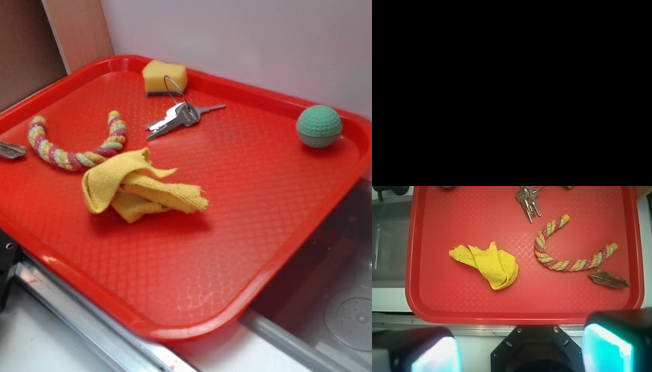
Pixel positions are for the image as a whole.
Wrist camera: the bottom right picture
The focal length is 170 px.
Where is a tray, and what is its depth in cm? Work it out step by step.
Pixel: (572, 301)
Endpoints: (409, 241), (640, 241)
Size in pixels = 640 - 409 = 231 px
Actual size: about 41.2 cm
Depth = focal length * actual size / size in pixels = 170 * 41.2 / 231 = 30.3 cm
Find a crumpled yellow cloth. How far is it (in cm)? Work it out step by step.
Pixel: (489, 266)
Endpoints: (468, 245), (514, 281)
Size in pixels = sqrt((514 - 468)^2 + (281 - 245)^2) = 58 px
Actual size: about 9.3 cm
Depth = focal length * actual size / size in pixels = 170 * 9.3 / 58 = 27.3 cm
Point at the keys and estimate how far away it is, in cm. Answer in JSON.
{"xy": [529, 199], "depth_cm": 30.4}
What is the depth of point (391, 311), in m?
0.29
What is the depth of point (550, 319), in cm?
27.8
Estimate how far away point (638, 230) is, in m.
0.29
